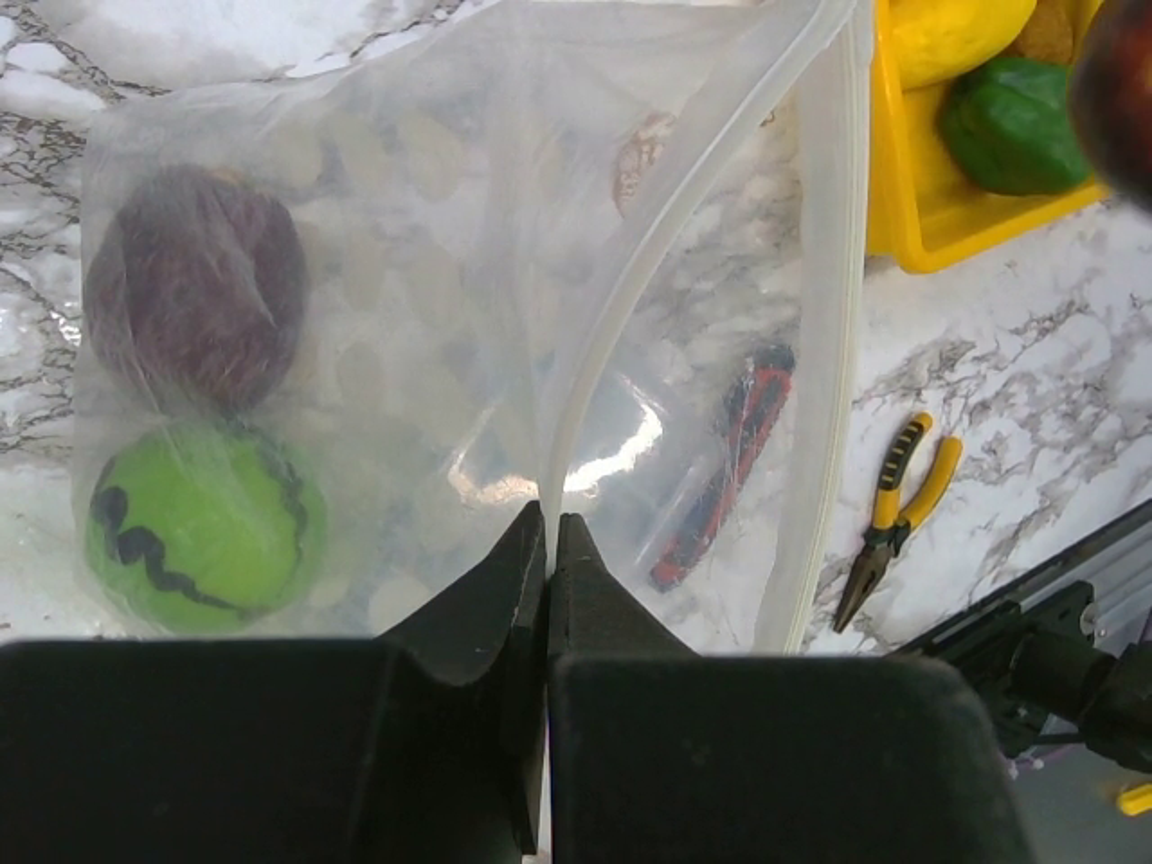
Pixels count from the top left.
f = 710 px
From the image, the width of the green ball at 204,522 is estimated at 3.6 in.
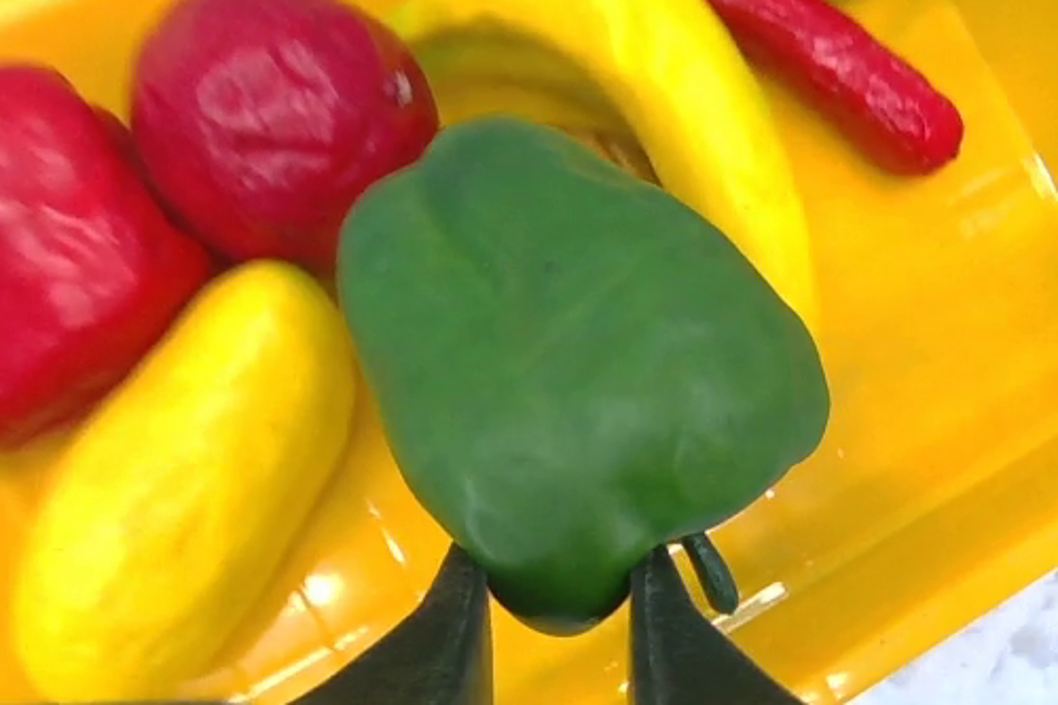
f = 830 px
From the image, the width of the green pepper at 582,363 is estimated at 2.4 in.
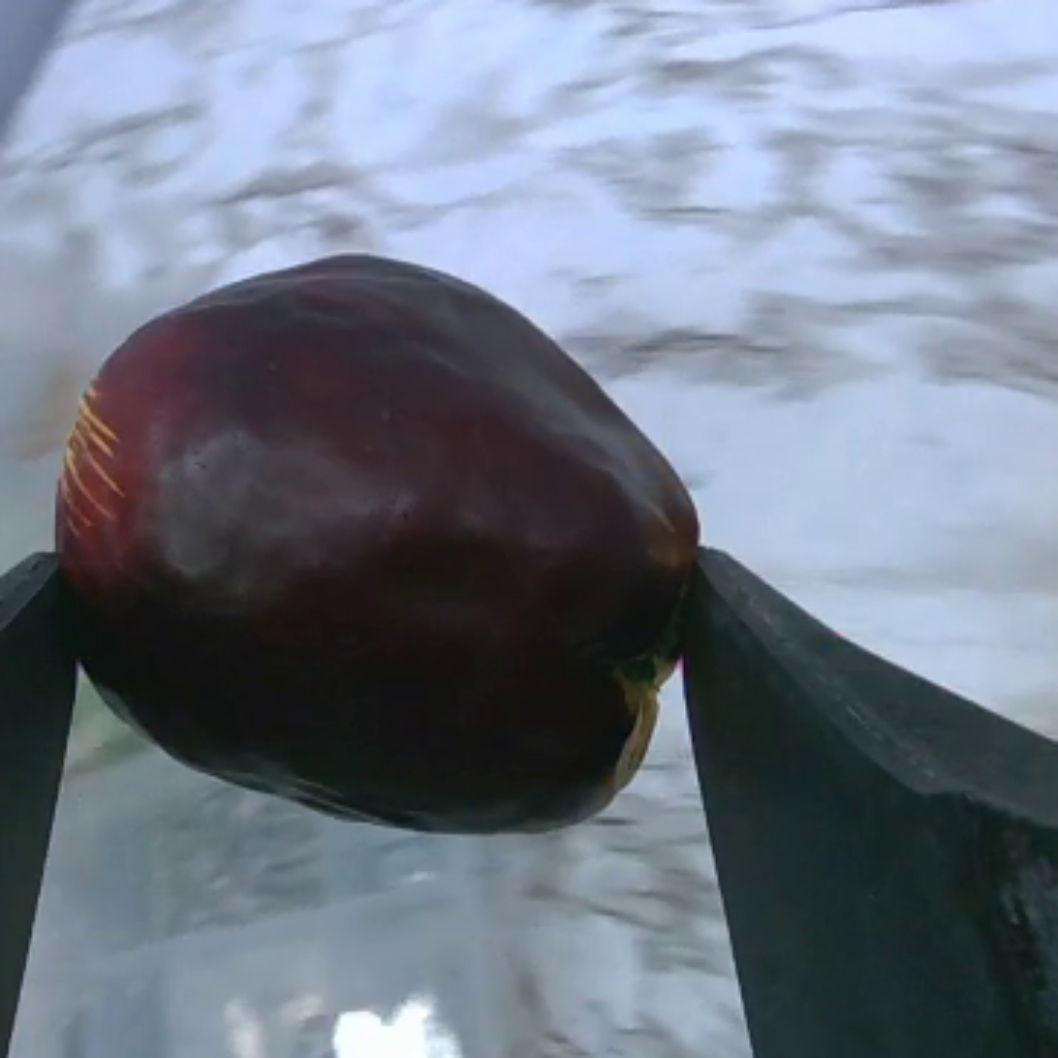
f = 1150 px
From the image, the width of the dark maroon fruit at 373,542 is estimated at 2.9 in.
